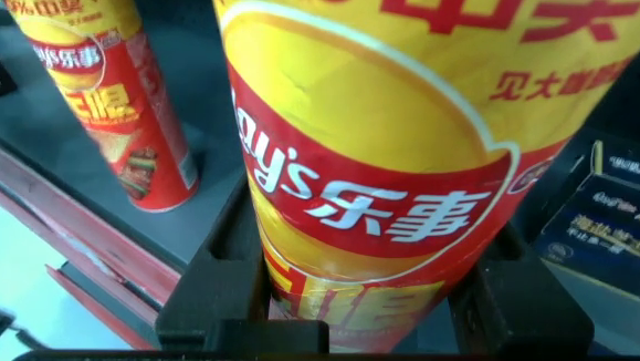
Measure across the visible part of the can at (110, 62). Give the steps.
Actual size ≈ 6.7 cm
Edges: (63, 95), (147, 38)
Size in pixels = √((147 − 63)² + (95 − 38)²) = 102 px
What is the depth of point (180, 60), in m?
0.53
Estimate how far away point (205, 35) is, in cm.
56.9
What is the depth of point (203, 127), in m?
0.43
